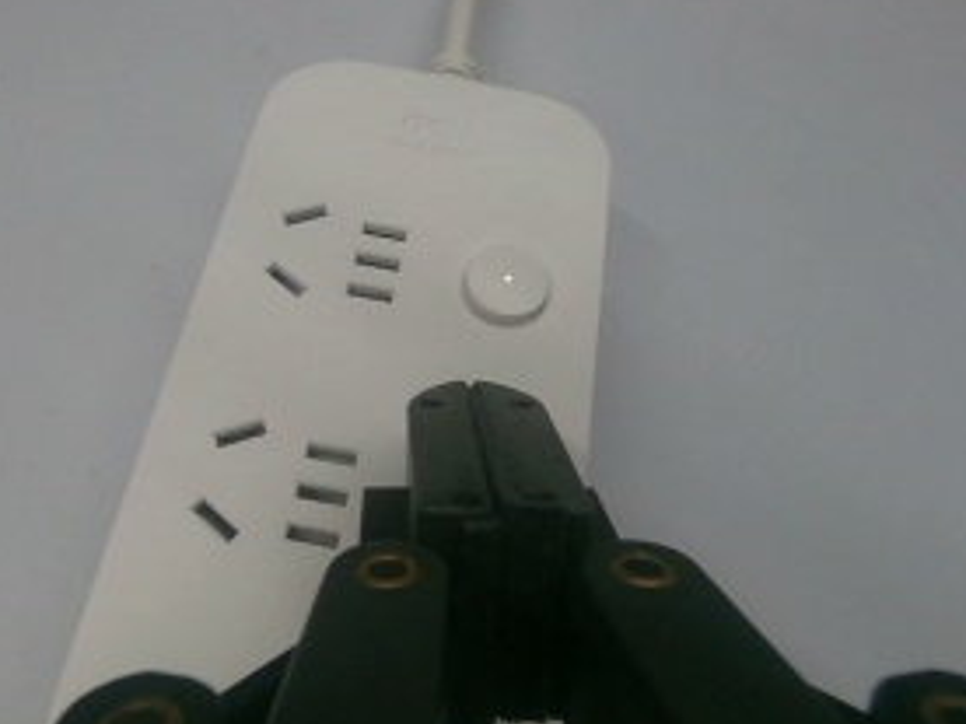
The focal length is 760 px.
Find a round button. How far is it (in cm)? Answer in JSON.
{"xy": [509, 285], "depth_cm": 12.7}
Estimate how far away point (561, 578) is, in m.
0.067
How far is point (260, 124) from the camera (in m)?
0.141
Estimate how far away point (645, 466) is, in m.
0.150
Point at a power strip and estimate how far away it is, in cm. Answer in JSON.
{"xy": [407, 267], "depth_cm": 12.9}
